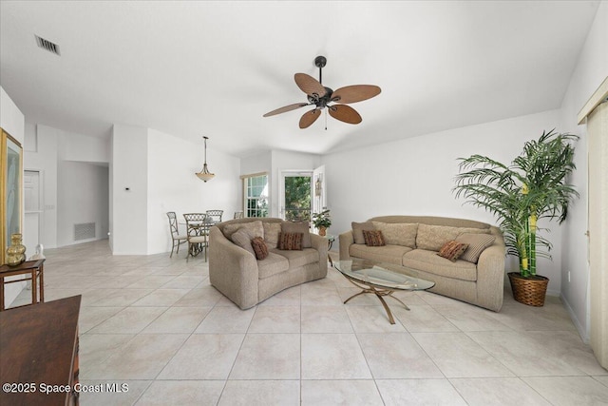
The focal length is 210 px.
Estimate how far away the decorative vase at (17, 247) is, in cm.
198.6
